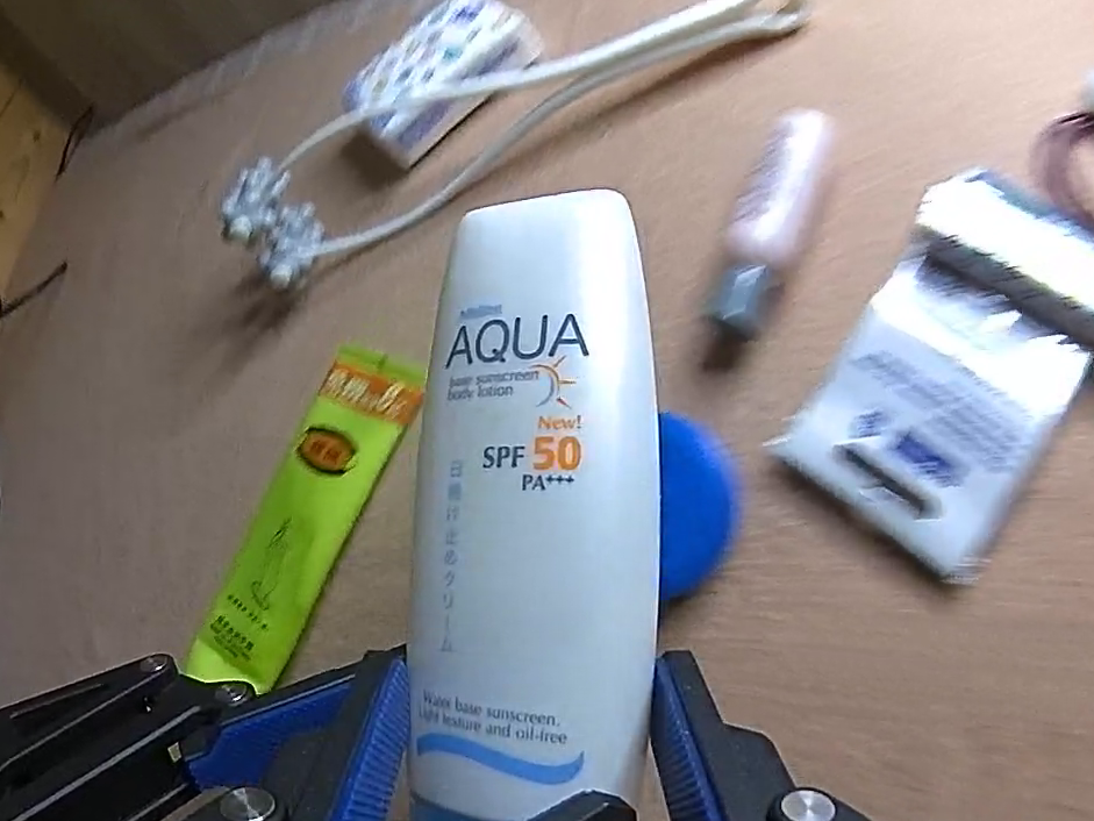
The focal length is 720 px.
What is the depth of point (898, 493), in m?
0.156
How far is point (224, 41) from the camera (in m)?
0.415
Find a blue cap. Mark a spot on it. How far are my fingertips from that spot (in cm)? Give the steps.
Where the fingertips would meet: at (529, 681), depth ≈ 12.9 cm
Blue cap: at (698, 509), depth ≈ 17.2 cm
Ahead = object depth - fingertip depth = 17.2 - 12.9 = 4.3 cm
Right of the fingertips ≈ 4.2 cm
Down from the fingertips ≈ -3.0 cm
Distance = √(ahead² + right² + down²) = √(4.3² + 4.2² + (-3.0)²) = 6.7 cm
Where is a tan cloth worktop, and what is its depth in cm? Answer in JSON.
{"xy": [927, 726], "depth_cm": 14.4}
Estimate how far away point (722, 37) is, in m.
0.219
